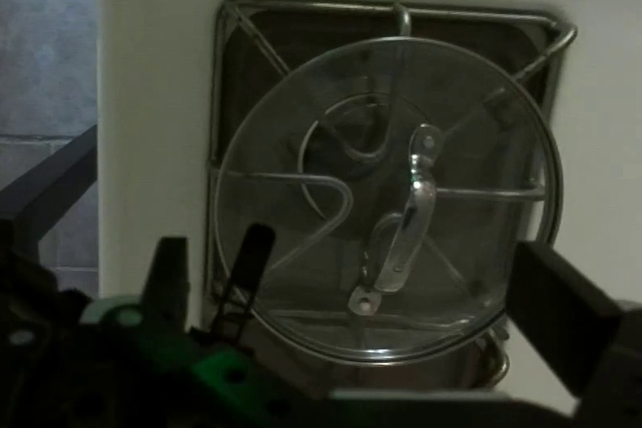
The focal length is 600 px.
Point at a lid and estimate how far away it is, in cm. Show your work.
Pixel: (392, 165)
Endpoints: (288, 340), (481, 57)
Size in pixels = √((481 − 288)² + (340 − 57)²) = 343 px
True size ≈ 22.3 cm
Depth = focal length × true size / size in pixels = 600 × 22.3 / 343 = 39.0 cm
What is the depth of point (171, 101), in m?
0.383
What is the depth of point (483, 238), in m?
0.412
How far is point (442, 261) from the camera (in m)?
0.416
